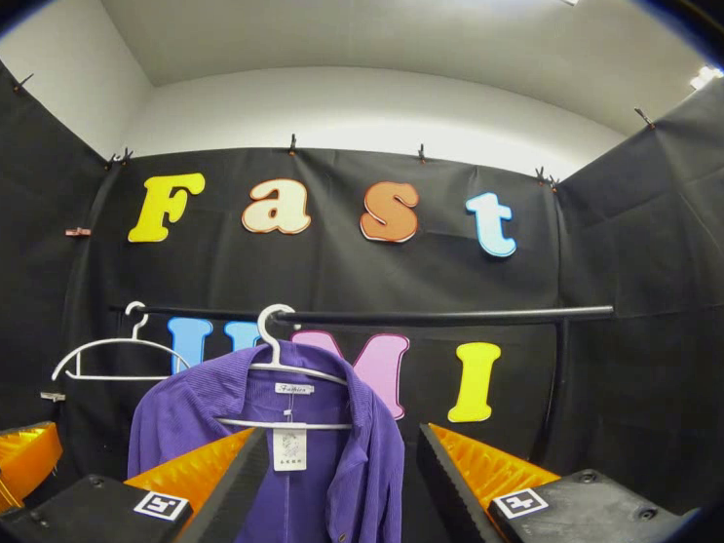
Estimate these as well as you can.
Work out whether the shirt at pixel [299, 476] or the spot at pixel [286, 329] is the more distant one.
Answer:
The spot at pixel [286, 329] is farther.
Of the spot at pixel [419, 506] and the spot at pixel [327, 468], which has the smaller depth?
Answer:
Should be the spot at pixel [327, 468].
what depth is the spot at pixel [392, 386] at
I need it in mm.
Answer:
About 852 millimeters.
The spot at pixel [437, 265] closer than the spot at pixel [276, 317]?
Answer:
No.
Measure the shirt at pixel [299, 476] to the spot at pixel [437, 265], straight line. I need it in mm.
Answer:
My estimate is 813 millimeters.
